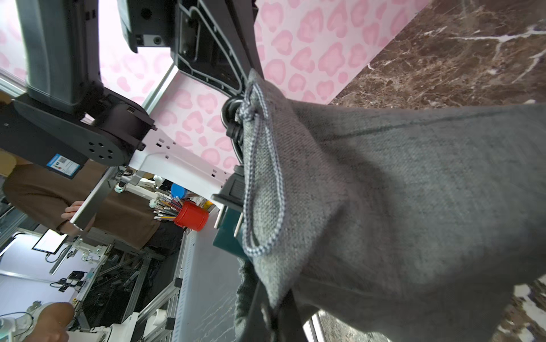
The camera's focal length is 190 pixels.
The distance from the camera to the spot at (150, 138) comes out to 320 mm.
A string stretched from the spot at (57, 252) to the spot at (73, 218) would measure 2800 mm.
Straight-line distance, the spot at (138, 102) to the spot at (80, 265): 3137 mm.
